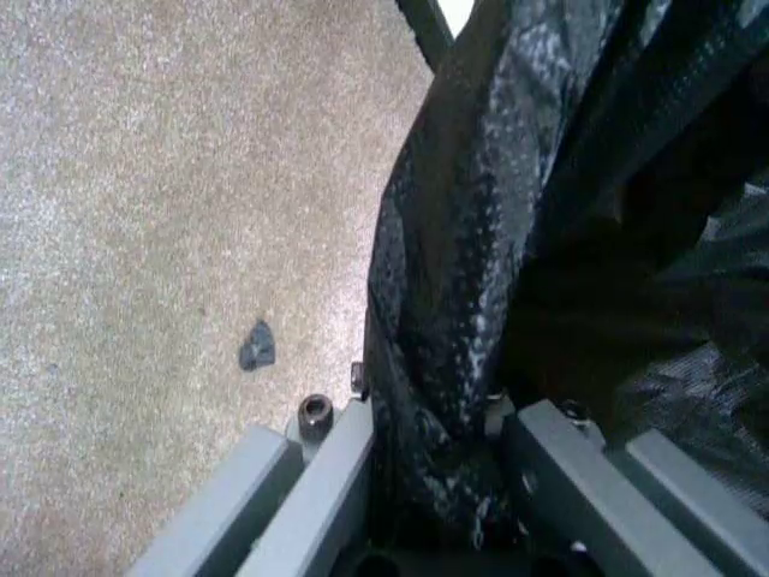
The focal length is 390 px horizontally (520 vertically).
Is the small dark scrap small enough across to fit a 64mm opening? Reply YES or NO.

YES

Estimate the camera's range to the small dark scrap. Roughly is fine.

Approximately 441mm

